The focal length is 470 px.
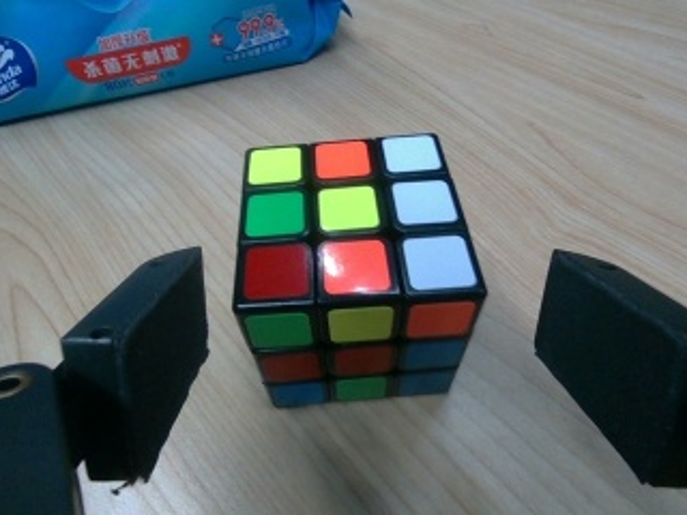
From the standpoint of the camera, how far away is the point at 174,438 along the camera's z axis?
137mm

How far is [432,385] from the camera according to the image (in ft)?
0.45

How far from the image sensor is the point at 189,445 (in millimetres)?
136

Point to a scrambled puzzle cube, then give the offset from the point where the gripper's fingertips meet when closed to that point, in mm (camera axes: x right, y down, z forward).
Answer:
(357, 265), offset (-1, -5, -7)

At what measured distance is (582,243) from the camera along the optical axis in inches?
7.07

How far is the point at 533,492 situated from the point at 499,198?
112 millimetres

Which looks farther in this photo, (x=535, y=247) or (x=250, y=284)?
(x=535, y=247)

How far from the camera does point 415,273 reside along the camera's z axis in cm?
10.4

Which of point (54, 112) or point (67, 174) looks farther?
point (54, 112)

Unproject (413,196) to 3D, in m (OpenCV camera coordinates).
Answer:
(0.017, -0.015, 0.118)

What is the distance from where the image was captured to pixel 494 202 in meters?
0.19

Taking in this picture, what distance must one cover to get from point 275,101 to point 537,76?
14.0 cm

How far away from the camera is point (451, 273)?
10.3 centimetres

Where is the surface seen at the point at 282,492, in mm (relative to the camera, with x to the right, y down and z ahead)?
(-17, 65, 128)

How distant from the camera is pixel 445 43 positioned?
0.908ft

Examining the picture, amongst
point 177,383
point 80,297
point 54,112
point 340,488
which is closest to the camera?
point 177,383

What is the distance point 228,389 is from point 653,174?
0.632ft

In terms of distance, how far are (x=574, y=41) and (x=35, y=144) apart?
0.30 meters
